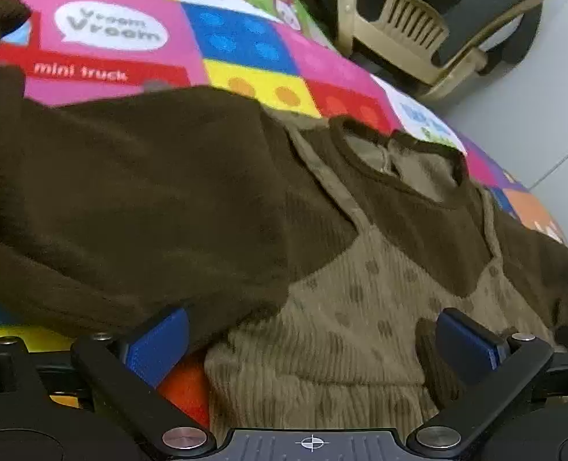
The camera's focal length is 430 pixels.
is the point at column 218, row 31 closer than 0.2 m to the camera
no
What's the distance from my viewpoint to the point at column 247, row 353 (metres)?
approx. 0.166 m
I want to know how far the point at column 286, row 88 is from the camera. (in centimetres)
approx. 33.4 cm
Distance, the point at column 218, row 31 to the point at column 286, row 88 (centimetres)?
approx. 8.0 cm
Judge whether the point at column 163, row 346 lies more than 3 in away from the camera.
yes
